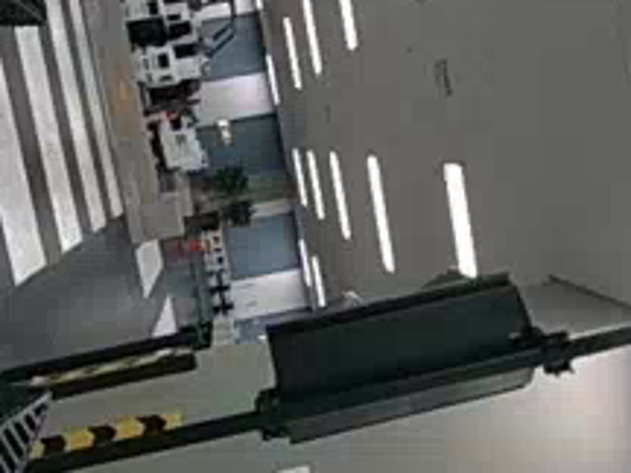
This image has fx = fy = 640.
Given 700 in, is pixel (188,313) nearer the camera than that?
yep
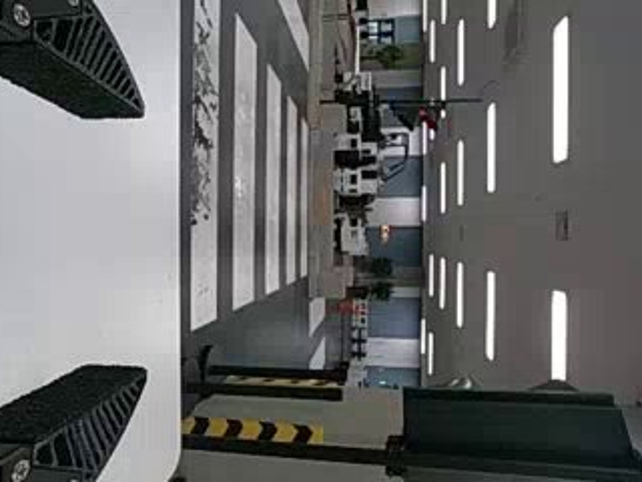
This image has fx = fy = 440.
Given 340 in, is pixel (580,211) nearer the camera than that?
yep
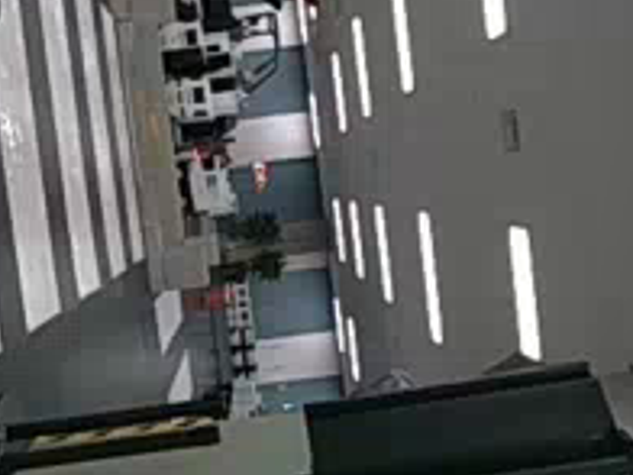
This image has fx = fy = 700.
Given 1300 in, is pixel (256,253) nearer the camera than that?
yep
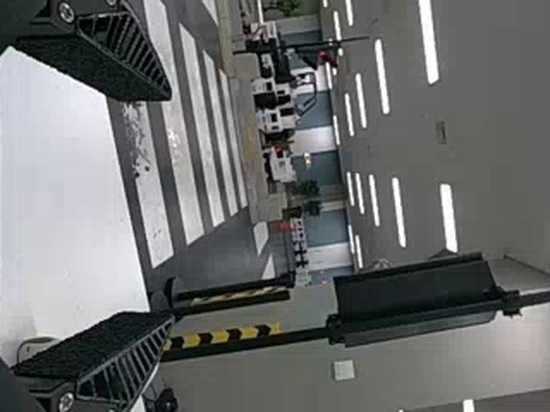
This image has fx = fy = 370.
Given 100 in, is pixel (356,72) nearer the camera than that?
nope
